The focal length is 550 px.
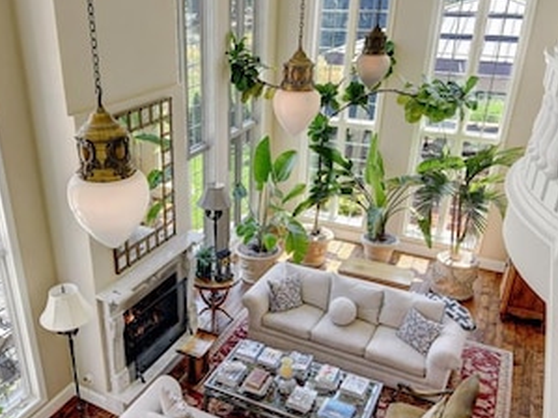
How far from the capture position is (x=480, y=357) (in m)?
6.70

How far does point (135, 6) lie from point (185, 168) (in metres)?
1.79

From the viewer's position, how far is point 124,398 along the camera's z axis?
211 inches

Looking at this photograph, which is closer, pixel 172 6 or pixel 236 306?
pixel 172 6

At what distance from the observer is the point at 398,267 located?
26.5 feet

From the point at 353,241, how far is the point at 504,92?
3061mm

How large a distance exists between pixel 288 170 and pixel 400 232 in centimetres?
220

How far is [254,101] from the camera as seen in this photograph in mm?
8592

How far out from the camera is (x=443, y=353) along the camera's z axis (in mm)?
5620

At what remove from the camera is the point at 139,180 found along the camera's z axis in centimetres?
224

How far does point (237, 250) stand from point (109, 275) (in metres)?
3.25

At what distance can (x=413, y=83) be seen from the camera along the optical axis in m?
8.24

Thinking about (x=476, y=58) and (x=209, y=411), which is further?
(x=476, y=58)

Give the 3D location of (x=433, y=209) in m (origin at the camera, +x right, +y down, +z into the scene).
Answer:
(2.08, 0.05, 8.05)

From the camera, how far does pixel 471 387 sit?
478 cm

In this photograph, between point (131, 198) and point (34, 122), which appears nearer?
point (131, 198)

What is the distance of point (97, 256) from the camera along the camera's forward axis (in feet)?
15.8

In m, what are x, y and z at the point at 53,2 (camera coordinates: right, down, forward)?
(-1.69, -1.53, 4.05)

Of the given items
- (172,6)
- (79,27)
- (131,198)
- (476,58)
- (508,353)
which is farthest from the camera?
(476,58)

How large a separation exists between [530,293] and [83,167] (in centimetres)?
648

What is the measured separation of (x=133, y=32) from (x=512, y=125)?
5.34 metres

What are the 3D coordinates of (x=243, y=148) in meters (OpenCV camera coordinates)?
(-0.58, -0.89, 8.40)

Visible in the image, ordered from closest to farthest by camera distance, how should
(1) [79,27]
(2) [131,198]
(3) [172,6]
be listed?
(2) [131,198] → (1) [79,27] → (3) [172,6]
